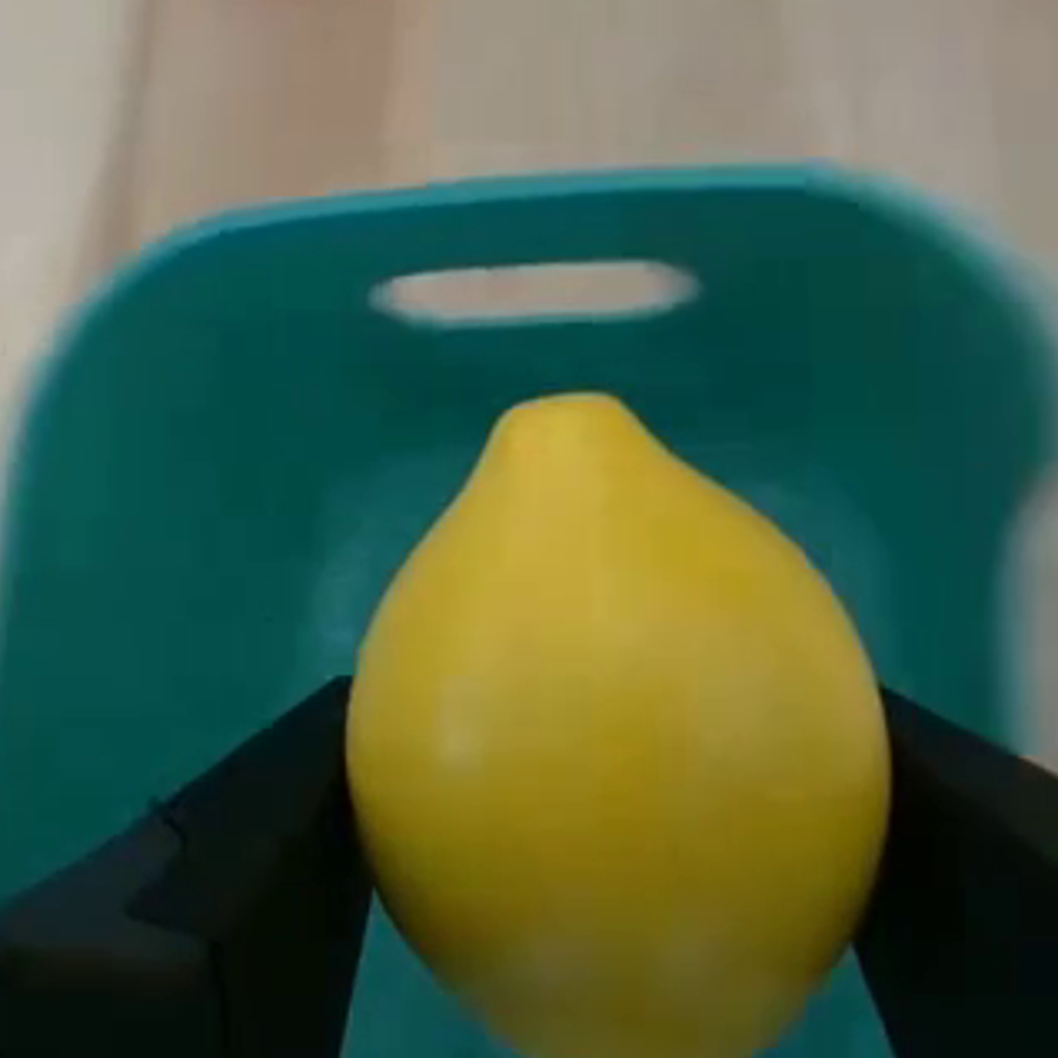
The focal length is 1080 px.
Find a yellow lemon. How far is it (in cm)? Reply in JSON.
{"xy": [623, 766], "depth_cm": 6.8}
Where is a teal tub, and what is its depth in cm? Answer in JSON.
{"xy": [261, 417], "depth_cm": 13.9}
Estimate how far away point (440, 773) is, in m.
0.07
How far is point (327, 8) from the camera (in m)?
0.18
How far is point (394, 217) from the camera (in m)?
0.11
